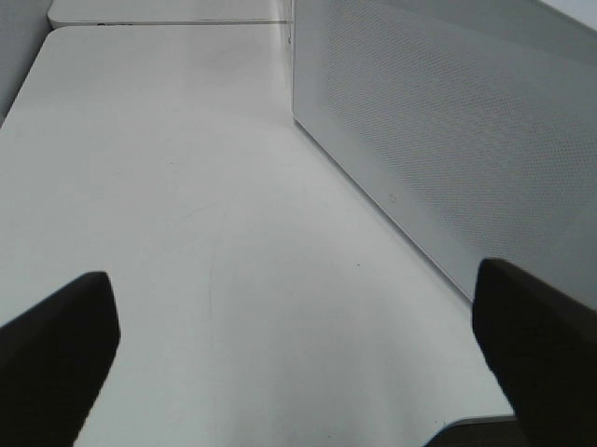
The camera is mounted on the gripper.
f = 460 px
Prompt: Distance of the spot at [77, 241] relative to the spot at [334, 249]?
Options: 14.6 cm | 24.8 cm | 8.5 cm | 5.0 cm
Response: 24.8 cm

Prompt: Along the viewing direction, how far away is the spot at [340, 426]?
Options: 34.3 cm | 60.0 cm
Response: 34.3 cm

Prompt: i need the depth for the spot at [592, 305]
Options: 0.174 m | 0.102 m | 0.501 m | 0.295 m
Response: 0.295 m

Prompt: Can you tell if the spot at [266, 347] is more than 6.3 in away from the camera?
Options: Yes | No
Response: Yes

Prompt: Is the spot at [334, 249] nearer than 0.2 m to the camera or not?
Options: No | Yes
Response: No

